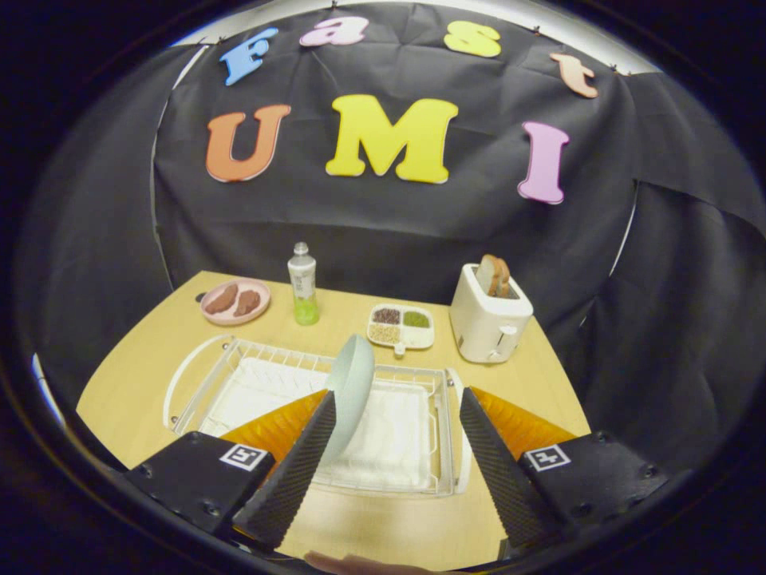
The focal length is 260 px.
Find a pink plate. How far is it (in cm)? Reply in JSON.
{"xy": [223, 318], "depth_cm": 53.5}
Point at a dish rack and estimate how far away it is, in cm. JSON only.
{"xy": [392, 461], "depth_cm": 31.0}
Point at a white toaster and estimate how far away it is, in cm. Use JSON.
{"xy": [488, 318], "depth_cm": 48.5}
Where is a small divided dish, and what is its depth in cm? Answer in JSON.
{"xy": [396, 322], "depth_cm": 65.0}
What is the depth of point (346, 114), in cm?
54.4
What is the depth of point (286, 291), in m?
0.724
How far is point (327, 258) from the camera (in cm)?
77.8
